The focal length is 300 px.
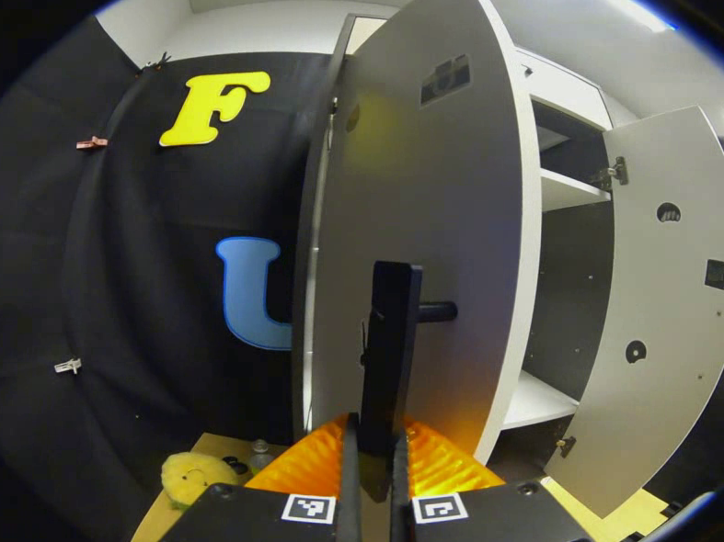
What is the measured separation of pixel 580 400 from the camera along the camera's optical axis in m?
0.356

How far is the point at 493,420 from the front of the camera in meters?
0.100

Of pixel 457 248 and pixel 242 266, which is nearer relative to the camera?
pixel 457 248

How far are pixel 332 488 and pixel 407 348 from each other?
0.216ft

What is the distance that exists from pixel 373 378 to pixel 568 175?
0.601 m

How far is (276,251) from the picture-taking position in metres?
0.642

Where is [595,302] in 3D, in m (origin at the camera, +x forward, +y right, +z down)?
(0.385, 0.400, 0.055)

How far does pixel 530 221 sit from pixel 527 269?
0.021 meters

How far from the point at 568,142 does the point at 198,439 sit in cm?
122.1

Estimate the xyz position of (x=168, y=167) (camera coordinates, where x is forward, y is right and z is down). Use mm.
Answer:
(572, -477, -297)

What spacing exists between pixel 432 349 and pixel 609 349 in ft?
1.347

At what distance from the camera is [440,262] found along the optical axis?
14.1cm

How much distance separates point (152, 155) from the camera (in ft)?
1.831

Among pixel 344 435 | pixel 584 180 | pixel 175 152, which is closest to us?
pixel 344 435

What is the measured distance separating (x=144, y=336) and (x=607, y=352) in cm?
97.5

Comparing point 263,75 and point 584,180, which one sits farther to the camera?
point 263,75

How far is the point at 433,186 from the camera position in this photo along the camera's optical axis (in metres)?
0.149

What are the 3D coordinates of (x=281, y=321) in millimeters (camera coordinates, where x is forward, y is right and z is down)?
(653, -188, 130)

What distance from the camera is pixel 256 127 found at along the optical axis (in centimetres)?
61.4

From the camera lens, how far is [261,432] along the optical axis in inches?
25.36

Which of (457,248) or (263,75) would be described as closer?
(457,248)

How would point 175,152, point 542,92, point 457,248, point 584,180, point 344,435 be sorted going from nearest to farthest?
1. point 344,435
2. point 457,248
3. point 542,92
4. point 584,180
5. point 175,152

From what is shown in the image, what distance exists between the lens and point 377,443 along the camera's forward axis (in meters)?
0.109
